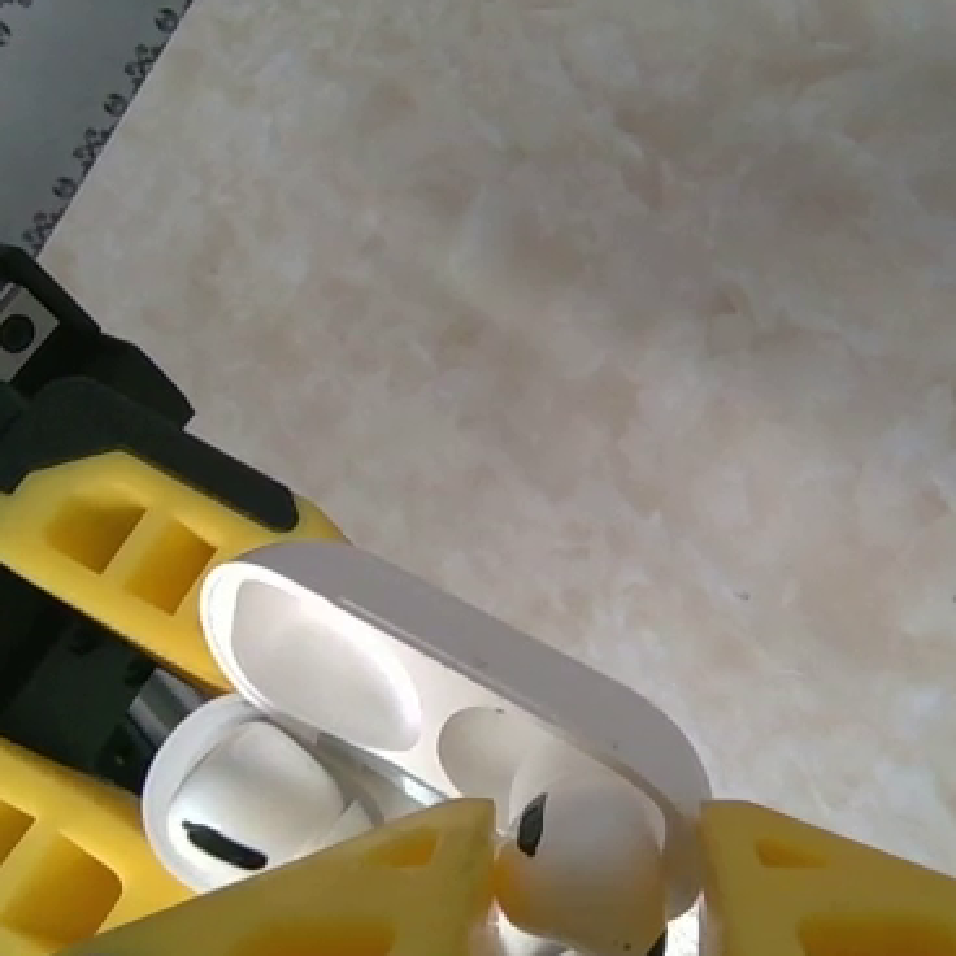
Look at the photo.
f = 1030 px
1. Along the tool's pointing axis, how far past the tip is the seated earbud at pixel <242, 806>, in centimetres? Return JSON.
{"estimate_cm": 1.4}
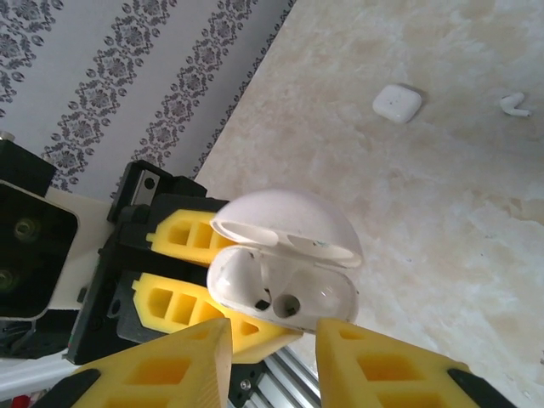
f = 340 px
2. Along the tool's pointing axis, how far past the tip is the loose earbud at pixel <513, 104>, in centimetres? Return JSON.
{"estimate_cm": 30.5}
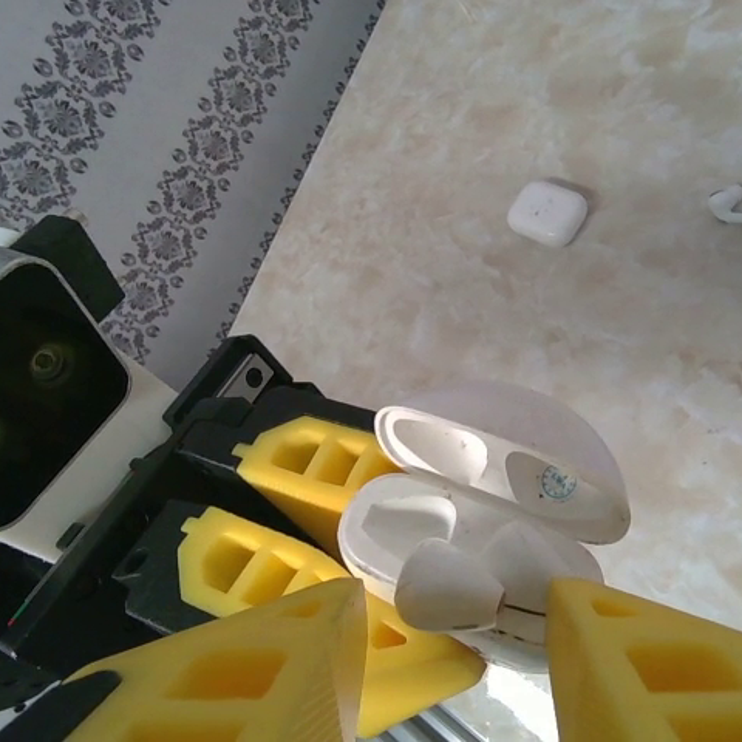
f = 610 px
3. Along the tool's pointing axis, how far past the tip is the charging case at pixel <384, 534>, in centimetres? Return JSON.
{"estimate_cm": 1.9}
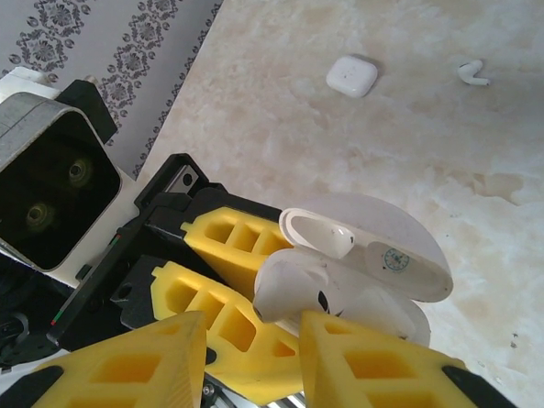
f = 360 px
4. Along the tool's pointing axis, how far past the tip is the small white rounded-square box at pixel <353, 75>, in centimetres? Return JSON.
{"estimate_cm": 38.0}
